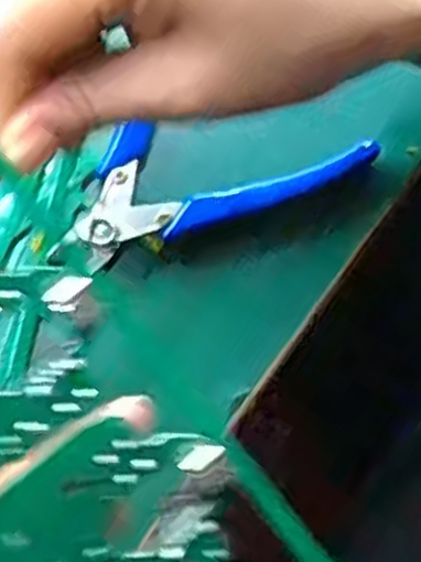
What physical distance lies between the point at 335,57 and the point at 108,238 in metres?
0.133

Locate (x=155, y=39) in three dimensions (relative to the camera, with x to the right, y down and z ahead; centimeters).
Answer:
(-1.3, -5.9, 20.7)

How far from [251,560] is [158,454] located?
34 mm

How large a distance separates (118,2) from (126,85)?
2.3cm

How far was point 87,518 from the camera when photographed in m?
0.197

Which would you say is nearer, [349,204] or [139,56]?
[139,56]

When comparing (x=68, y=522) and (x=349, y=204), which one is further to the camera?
(x=349, y=204)

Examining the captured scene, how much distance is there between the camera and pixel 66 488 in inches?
7.63

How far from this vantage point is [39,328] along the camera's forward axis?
185 mm

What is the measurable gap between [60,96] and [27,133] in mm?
13

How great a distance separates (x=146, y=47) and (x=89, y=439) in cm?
9.3

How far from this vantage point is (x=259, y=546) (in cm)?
21.0

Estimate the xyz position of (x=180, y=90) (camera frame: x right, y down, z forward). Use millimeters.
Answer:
(-7, -47, 210)

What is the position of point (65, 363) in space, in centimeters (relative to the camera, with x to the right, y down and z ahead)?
(-3.1, 1.7, 18.8)

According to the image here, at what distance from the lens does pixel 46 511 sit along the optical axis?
194 millimetres

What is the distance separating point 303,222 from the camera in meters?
0.350

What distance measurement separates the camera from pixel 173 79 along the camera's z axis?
20.9 cm

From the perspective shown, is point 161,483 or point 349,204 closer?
point 161,483

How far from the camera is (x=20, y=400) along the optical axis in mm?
187

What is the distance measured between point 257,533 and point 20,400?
6.3 centimetres

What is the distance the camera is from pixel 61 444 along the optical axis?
7.49 inches
